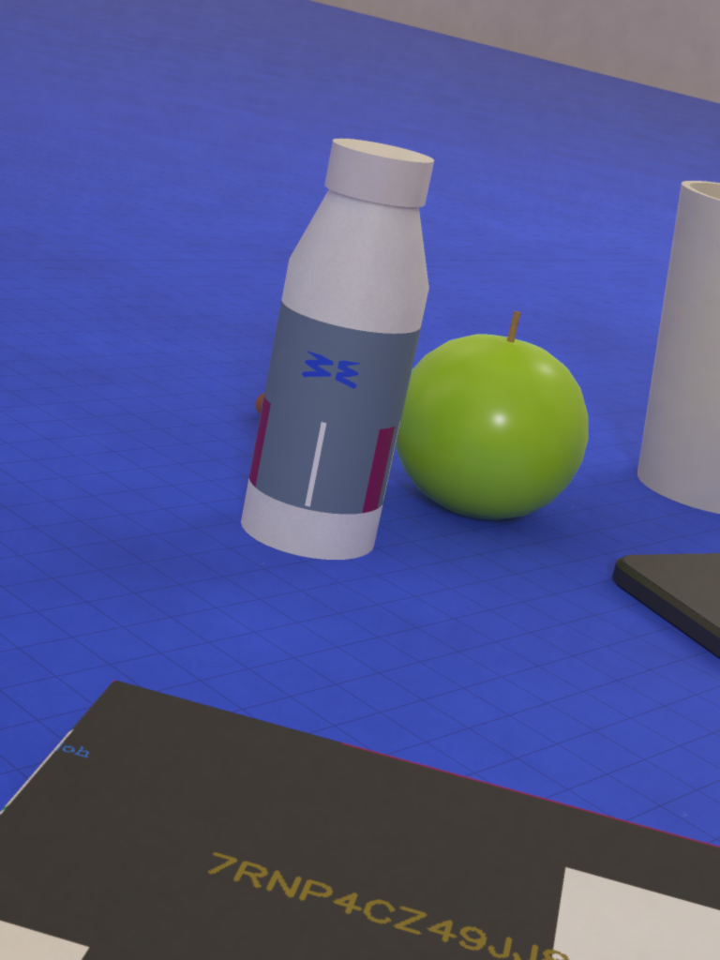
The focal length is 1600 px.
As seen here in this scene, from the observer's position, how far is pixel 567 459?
0.53m

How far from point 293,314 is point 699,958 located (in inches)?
9.74

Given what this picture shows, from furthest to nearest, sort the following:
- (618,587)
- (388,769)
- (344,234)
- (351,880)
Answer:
(618,587) → (344,234) → (388,769) → (351,880)

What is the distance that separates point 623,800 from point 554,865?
9.2 centimetres

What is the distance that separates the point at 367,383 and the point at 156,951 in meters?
0.25

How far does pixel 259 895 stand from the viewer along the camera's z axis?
0.864 ft

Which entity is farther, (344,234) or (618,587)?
(618,587)

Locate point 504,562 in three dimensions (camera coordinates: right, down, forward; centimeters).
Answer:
(4.6, 2.6, 51.2)

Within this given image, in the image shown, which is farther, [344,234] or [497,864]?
[344,234]

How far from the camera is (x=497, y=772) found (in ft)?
1.24

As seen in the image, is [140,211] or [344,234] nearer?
[344,234]

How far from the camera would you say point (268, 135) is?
1.39 metres

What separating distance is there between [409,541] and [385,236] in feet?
0.35

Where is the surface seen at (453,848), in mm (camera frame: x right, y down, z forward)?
(17, 66, 289)

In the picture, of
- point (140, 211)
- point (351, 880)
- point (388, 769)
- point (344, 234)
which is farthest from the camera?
point (140, 211)

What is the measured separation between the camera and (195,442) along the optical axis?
566 millimetres

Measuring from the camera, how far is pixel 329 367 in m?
0.47

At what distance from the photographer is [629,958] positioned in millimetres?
267

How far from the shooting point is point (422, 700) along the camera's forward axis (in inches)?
16.01

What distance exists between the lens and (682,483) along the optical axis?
1.993 feet

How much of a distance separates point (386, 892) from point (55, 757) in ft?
0.22

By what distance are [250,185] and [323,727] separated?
0.79m

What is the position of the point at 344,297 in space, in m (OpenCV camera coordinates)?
(-0.004, -0.052, 0.458)
